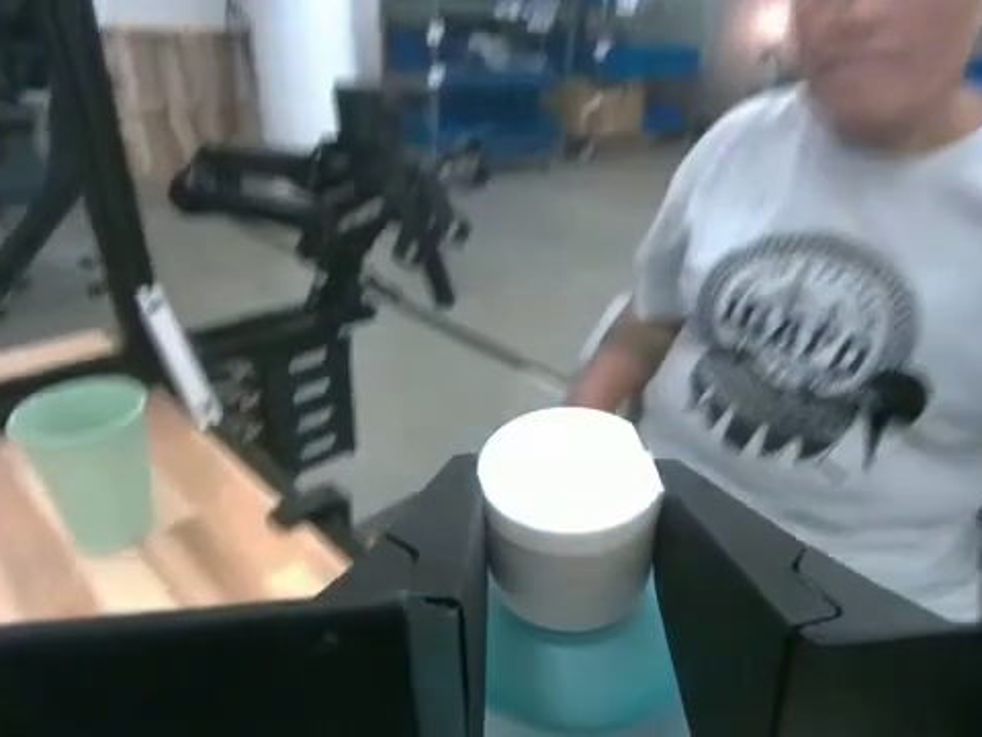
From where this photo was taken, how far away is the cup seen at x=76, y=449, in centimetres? 43.0
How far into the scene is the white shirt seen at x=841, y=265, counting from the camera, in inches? 23.4
